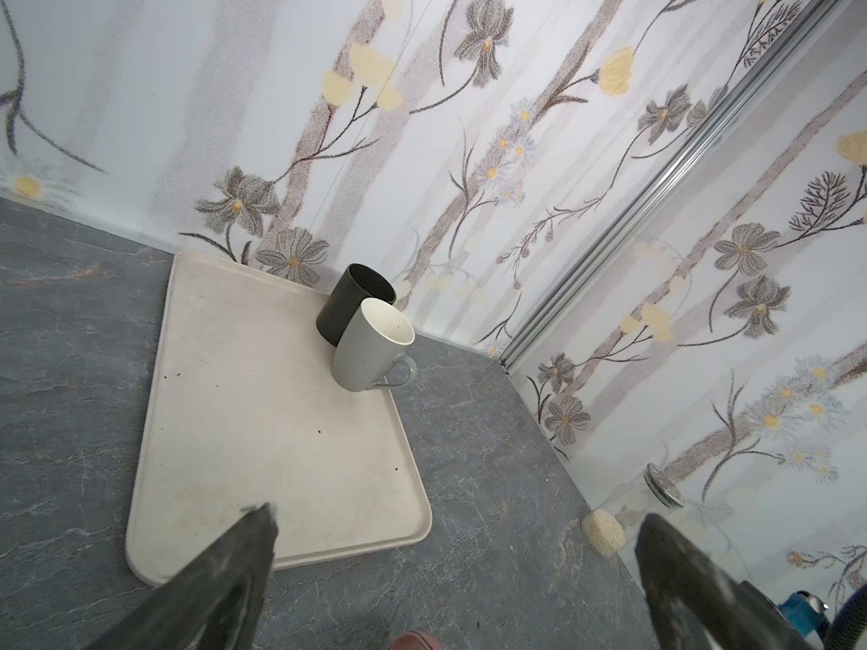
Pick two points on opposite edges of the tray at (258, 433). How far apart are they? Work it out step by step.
Real size ≈ 27.3 cm
Edge pixels: (147, 413), (413, 459)
Size in the image = √((413 - 147)² + (459 - 413)²) = 270 px
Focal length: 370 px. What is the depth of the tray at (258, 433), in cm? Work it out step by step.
Depth = focal length × real size / size in the image = 370 × 27.3 / 270 = 37.4 cm
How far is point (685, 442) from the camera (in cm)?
68.8
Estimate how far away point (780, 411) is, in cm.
60.7
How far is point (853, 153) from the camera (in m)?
0.620
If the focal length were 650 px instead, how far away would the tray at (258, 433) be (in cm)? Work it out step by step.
Depth = focal length × real size / size in the image = 650 × 27.3 / 270 = 65.7 cm
